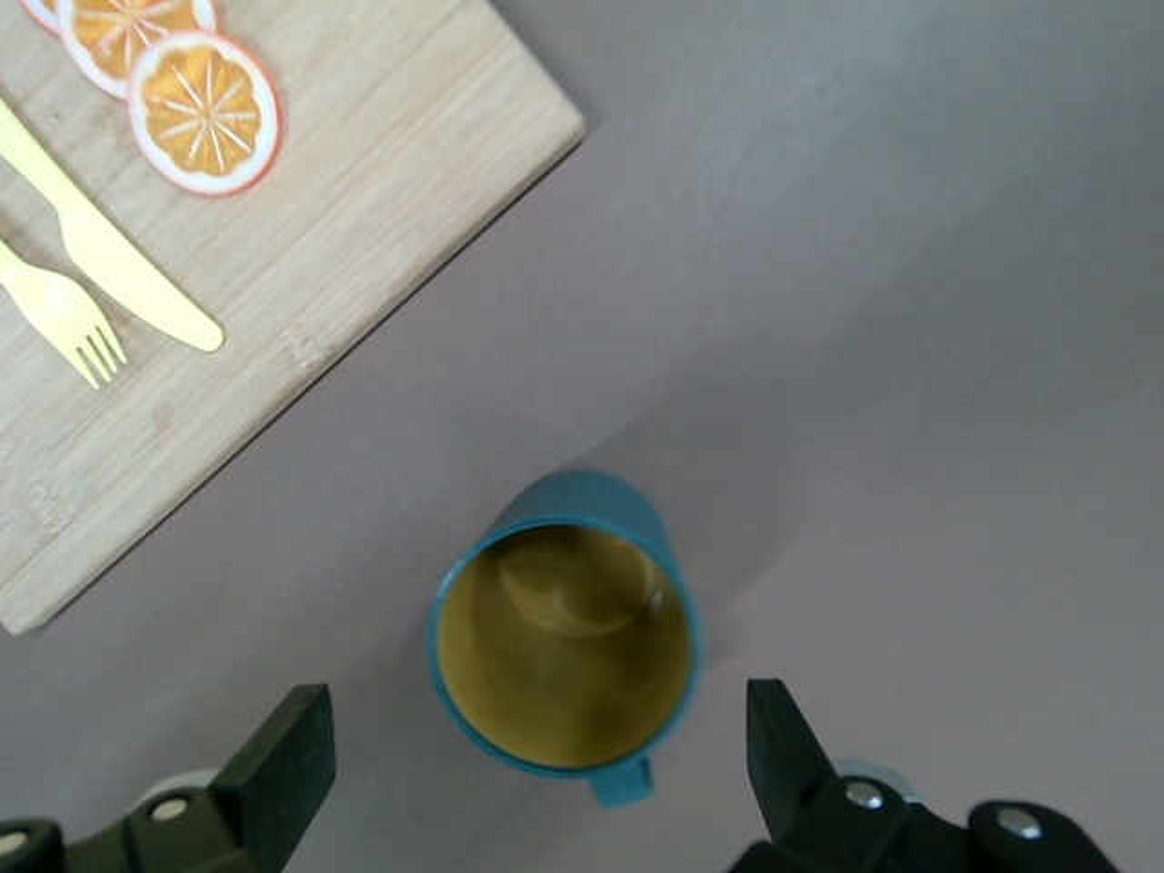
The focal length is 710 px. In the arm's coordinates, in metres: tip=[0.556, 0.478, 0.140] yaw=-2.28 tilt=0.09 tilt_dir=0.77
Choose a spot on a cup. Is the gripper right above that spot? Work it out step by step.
Cup: pixel (564, 622)
Going straight down, the gripper lands at: (586, 545)
Error right in the picture ≈ -0.010 m
Error up in the picture ≈ -0.033 m
Picture right, in the arm's axes = (cos(yaw), sin(yaw)) = (cos(-2.28), sin(-2.28)) = (-0.651, -0.759)
Picture up, in the arm's axes = (-sin(yaw), cos(yaw)) = (0.759, -0.651)
Move = error right × picture right + error up × picture up = -0.010 × (-0.651, -0.759) + (-0.033) × (0.759, -0.651) = (-0.019, 0.029) m
Target = tip + move = (0.556, 0.478) + (-0.019, 0.029) = (0.537, 0.507) m
Length of the move = √((-0.019)² + 0.029²) = 0.035 m
Lined up (within 0.02 m)? 0.035 ≥ 0.02, so no
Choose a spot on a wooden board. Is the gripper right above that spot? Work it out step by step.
Wooden board: pixel (422, 113)
Going straight down, the gripper lands at: (586, 545)
Error right in the picture ≈ -0.059 m
Error up in the picture ≈ 0.173 m
Picture right, in the arm's axes = (cos(yaw), sin(yaw)) = (cos(-2.28), sin(-2.28)) = (-0.651, -0.759)
Picture up, in the arm's axes = (-sin(yaw), cos(yaw)) = (0.759, -0.651)
Move = error right × picture right + error up × picture up = -0.059 × (-0.651, -0.759) + 0.173 × (0.759, -0.651) = (0.170, -0.068) m
Target = tip + move = (0.556, 0.478) + (0.170, -0.068) = (0.726, 0.410) m
Length of the move = √(0.170² + (-0.068)²) = 0.183 m
Lined up (within 0.02 m)? 0.183 ≥ 0.02, so no
